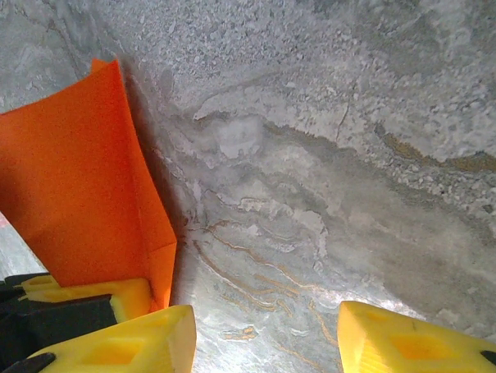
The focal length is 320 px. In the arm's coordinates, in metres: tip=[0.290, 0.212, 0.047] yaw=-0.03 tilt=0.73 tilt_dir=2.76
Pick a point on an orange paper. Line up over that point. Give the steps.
Orange paper: at (82, 181)
Where the gripper would land: (321, 279)
Gap right in the picture ≈ -0.122 m
Gap up in the picture ≈ 0.029 m
Picture right, in the arm's axes = (cos(yaw), sin(yaw)) = (cos(-0.03), sin(-0.03)) = (1.000, -0.030)
Picture up, in the arm's axes = (-sin(yaw), cos(yaw)) = (0.030, 1.000)
Move = gap right · picture right + gap up · picture up = -0.122 · (1.000, -0.030) + 0.029 · (0.030, 1.000) = (-0.121, 0.033) m
New position = tip + move = (0.290, 0.212) + (-0.121, 0.033) = (0.169, 0.245) m
Length of the move = √((-0.121)² + 0.033²) = 0.125 m
Lined up to begin with (within 0.02 m)? 0.125 ≥ 0.02, so no
